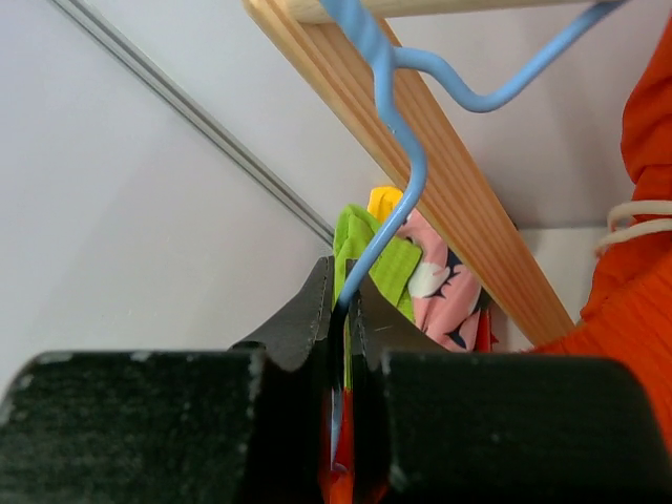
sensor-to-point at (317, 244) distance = 99.8cm
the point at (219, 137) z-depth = 76.9cm
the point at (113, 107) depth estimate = 69.9cm
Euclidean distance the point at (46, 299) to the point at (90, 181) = 19.9cm
